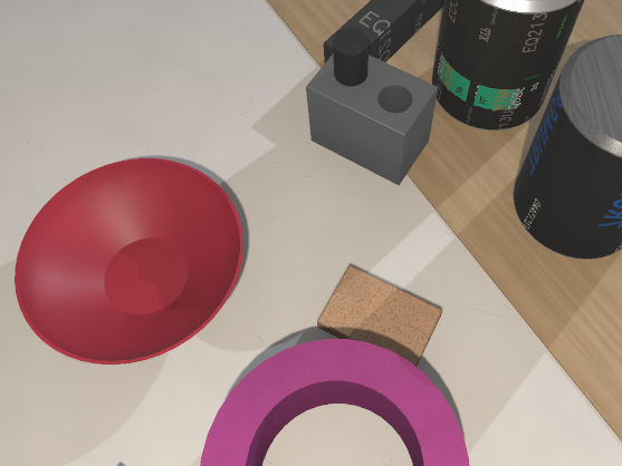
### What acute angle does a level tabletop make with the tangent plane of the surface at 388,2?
0°

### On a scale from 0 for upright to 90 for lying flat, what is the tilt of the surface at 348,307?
90°

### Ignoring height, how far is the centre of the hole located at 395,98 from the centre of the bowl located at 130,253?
0.16 meters

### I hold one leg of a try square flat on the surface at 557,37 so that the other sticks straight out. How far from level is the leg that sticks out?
1°

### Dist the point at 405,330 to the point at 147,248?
0.15 meters

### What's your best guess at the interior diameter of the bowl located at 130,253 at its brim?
0.11 meters

